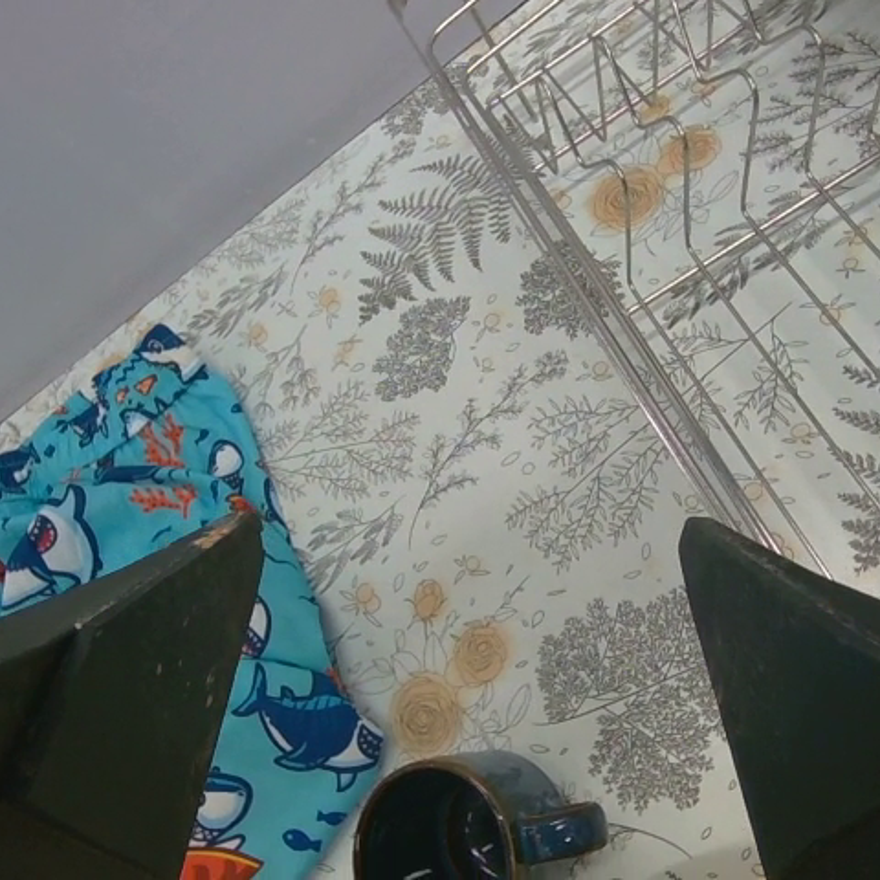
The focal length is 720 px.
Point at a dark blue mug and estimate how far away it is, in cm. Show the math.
Location: (444, 833)
Edges: (362, 815), (604, 815)
Apparent size = 604 - 362 = 242 px
Real size ≈ 8.7 cm
Depth = focal length * real size / apparent size = 720 * 8.7 / 242 = 25.9 cm
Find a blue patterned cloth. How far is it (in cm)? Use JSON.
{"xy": [147, 457], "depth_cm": 46.0}
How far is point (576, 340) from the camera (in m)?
0.38
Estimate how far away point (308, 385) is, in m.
0.44
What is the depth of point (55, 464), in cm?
48.6
